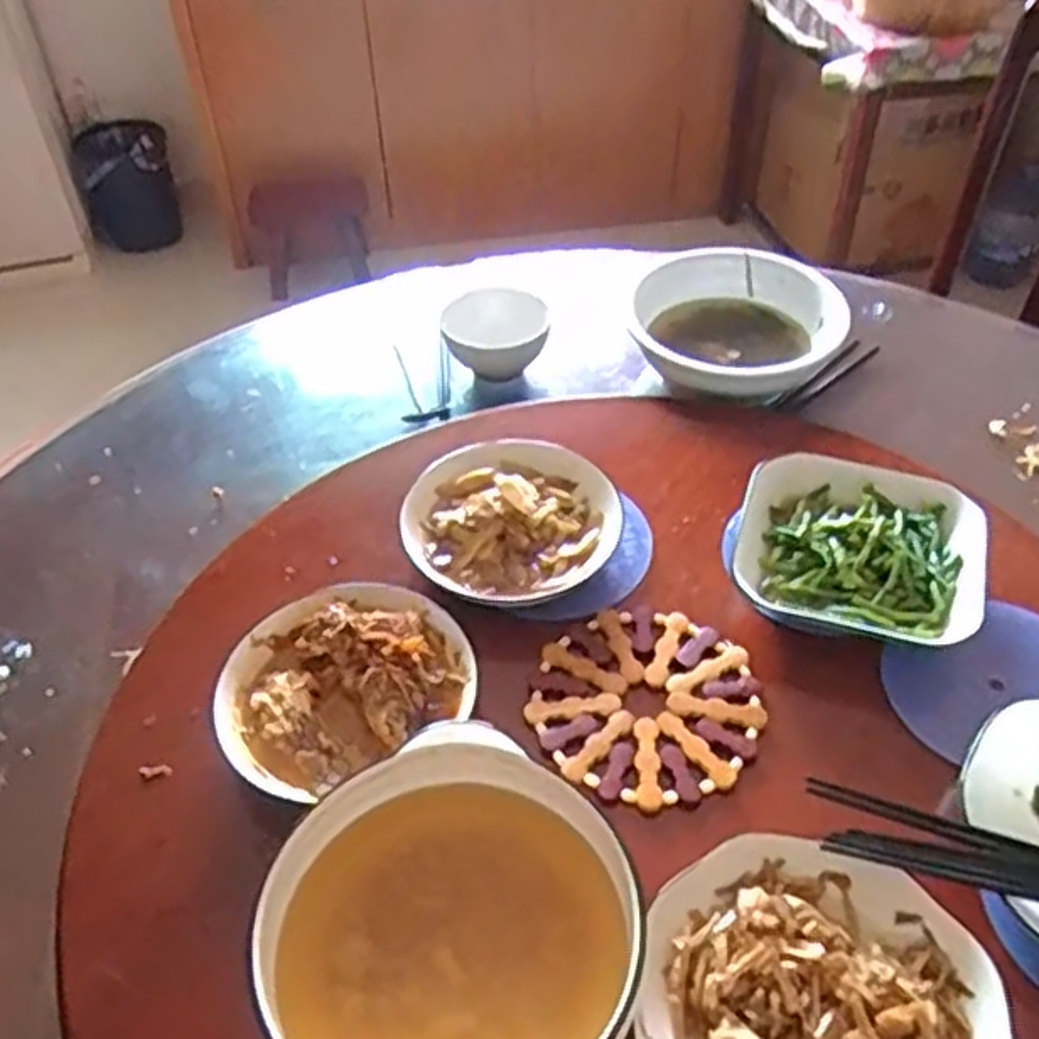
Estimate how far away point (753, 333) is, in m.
0.98
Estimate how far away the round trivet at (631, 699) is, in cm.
69.3
